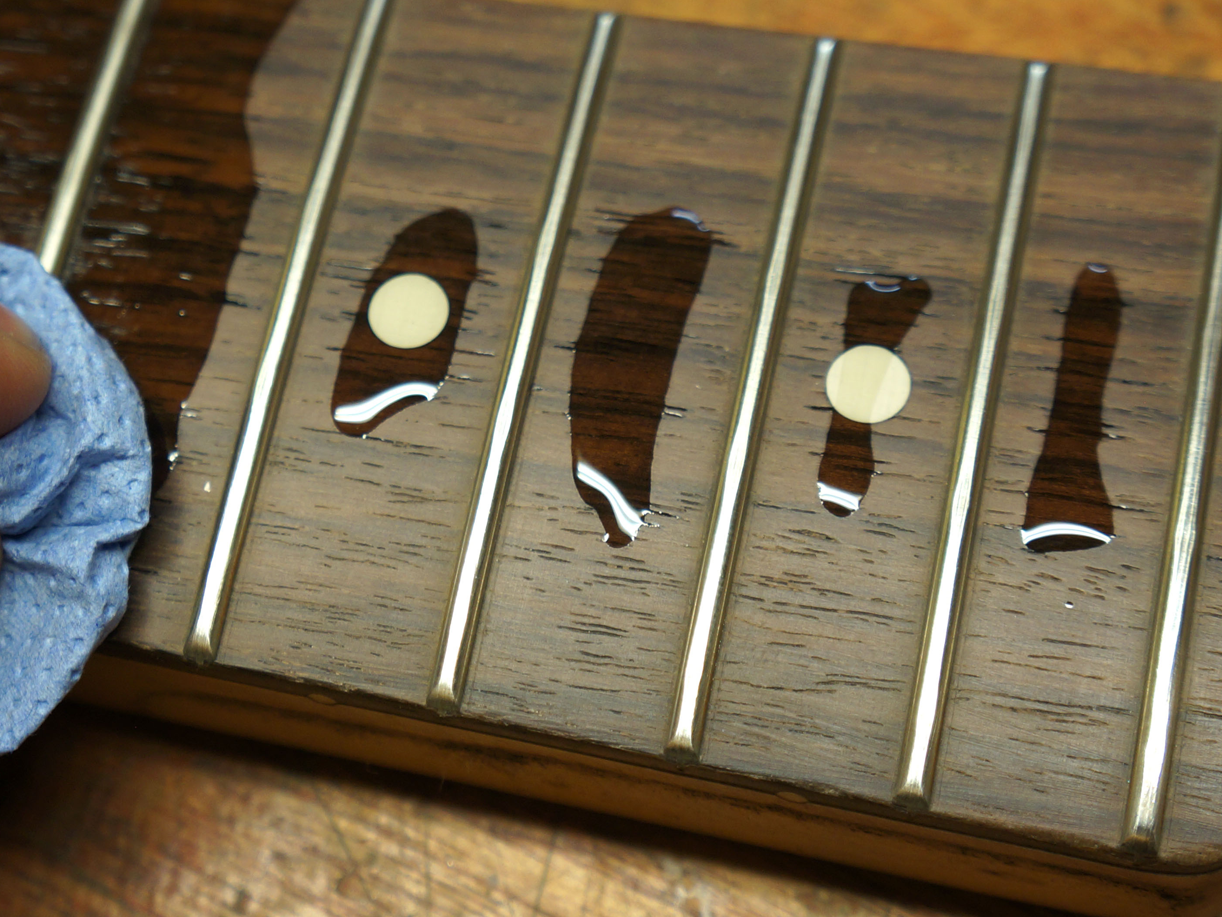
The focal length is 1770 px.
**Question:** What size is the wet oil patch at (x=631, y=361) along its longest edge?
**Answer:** 1.1 inches

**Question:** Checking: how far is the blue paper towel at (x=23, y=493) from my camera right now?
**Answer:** 5.0 inches

